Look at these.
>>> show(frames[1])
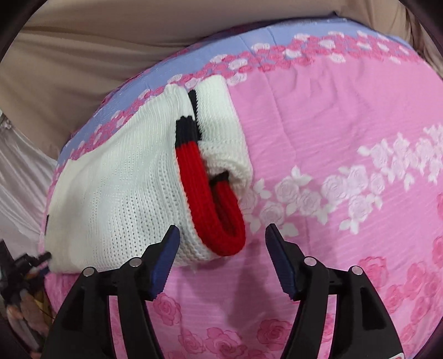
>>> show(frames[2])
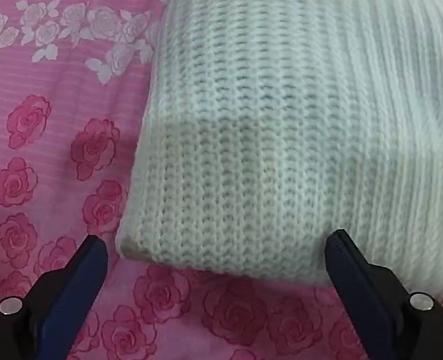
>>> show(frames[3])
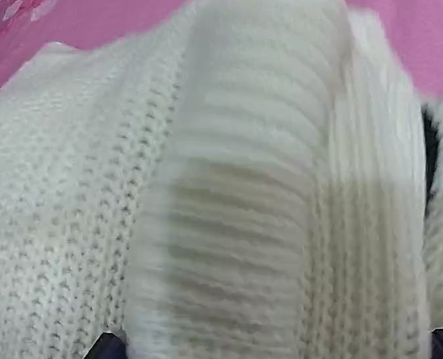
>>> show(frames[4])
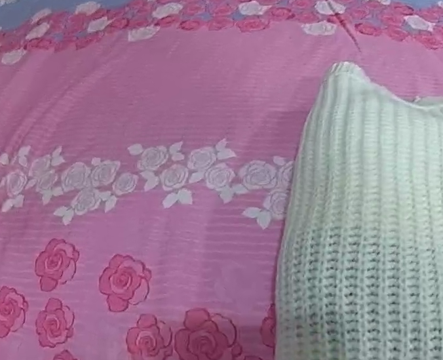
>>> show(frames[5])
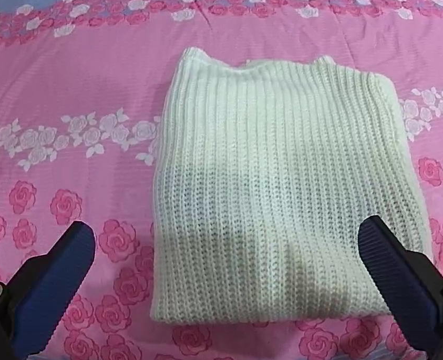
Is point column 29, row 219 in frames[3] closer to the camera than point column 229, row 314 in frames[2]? Yes.
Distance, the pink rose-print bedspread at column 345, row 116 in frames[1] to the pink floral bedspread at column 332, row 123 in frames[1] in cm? 2.4 cm.
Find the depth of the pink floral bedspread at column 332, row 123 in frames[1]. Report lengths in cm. 15.2 cm.
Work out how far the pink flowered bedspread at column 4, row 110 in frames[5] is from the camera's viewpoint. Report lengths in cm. 35.6 cm.
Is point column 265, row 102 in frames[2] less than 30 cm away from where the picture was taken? Yes.
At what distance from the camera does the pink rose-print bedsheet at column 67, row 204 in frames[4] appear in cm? 29.9 cm.
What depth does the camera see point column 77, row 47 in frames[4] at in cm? 45.5 cm.
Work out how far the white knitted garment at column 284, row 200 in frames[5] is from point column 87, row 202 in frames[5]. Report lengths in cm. 19.3 cm.
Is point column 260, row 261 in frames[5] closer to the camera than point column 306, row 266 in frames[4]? No.
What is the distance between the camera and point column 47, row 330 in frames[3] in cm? 11.3 cm.
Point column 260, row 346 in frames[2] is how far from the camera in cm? 16.2 cm.
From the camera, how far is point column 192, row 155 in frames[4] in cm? 31.1 cm.
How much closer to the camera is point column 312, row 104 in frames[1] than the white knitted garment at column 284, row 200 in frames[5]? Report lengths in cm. 7.4 cm.
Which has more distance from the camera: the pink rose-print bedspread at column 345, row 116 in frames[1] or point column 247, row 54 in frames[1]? Point column 247, row 54 in frames[1].
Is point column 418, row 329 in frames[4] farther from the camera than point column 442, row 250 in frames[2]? Yes.
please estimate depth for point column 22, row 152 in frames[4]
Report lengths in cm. 34.3 cm.
